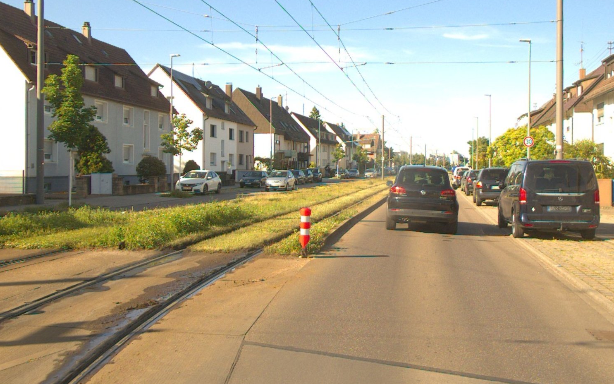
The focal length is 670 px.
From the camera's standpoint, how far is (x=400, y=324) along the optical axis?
6920 millimetres

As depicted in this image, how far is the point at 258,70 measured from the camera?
2878 centimetres

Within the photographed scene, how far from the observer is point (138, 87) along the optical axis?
186ft

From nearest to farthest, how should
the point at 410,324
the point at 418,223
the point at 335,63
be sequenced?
the point at 410,324, the point at 418,223, the point at 335,63

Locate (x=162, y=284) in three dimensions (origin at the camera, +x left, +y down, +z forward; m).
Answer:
(1.90, 1.15, 8.85)

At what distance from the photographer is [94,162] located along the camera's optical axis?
40.0 metres

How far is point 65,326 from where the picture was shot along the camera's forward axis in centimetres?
639

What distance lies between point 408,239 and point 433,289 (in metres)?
6.42

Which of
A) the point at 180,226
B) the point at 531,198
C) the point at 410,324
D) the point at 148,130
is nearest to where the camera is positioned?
the point at 410,324

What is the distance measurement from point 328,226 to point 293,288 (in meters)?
7.46

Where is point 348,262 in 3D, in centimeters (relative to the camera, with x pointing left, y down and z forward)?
(-70, 113, 1121)

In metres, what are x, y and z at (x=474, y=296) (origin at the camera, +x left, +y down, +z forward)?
(-2.15, 1.27, 8.58)

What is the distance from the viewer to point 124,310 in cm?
704

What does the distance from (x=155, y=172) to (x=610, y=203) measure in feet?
104

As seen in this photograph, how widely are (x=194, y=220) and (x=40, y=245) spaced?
11.5 feet

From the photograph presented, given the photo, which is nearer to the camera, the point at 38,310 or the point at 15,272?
the point at 38,310

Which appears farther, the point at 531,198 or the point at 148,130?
the point at 148,130

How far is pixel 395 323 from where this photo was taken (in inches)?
270

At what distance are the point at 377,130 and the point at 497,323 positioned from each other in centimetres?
6937

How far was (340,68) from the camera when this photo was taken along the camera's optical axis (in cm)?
2865

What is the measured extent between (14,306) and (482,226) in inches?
608

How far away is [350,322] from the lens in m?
6.88

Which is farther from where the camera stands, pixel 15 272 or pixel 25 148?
pixel 25 148
